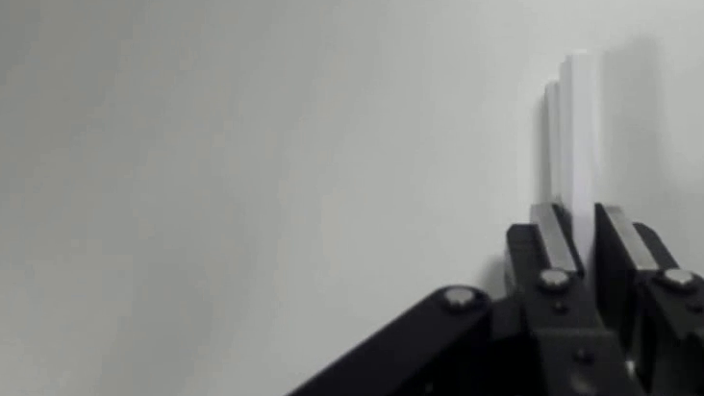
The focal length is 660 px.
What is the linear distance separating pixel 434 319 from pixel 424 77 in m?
0.082

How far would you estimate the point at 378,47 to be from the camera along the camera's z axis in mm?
179

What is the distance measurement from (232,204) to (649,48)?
12.0 cm

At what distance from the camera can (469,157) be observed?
173 mm

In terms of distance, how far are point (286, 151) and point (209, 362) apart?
6.0cm

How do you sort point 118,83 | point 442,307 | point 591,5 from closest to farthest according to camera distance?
point 442,307
point 591,5
point 118,83

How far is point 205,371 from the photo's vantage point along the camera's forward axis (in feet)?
0.605

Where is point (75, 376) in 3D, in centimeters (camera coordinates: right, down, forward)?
(-7.2, 4.7, 19.1)

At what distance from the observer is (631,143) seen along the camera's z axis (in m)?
0.165

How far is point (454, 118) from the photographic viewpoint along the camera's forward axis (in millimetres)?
174

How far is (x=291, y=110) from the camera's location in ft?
0.598

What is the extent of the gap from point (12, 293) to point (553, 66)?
15.9 centimetres

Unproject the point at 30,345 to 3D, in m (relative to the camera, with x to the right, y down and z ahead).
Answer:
(-0.085, 0.039, 0.193)

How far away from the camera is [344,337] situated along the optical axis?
17.8 cm

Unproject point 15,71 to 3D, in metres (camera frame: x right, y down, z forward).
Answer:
(-0.092, -0.036, 0.197)

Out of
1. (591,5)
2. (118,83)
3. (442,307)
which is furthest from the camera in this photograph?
(118,83)

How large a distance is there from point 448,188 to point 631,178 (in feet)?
0.159

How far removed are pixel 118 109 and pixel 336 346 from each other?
8.8 centimetres

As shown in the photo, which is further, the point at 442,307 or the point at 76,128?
the point at 76,128

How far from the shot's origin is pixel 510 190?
17.1 cm

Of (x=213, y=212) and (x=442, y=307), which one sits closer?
(x=442, y=307)

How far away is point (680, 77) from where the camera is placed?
0.163 m
